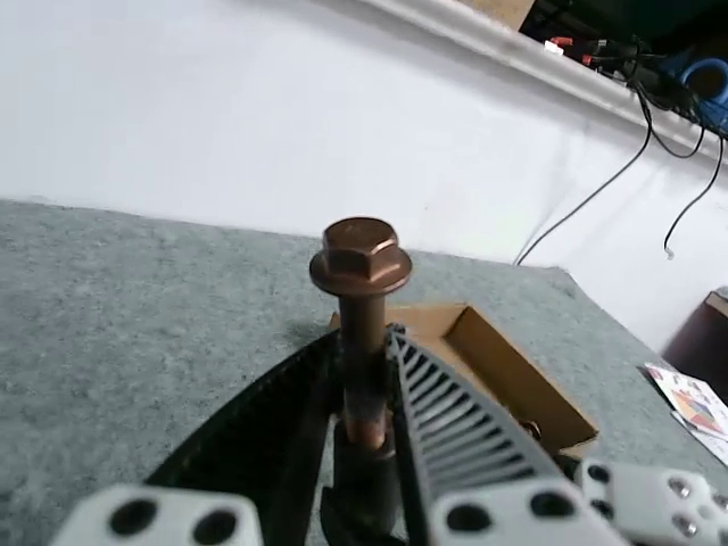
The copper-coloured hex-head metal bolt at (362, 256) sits 0.10 m from the camera.
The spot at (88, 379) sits 0.29 m from the camera.
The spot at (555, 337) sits 0.57 m from the camera.
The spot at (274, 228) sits 0.53 m from the camera.
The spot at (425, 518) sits 0.08 m from the camera.
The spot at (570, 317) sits 0.64 m from the camera.
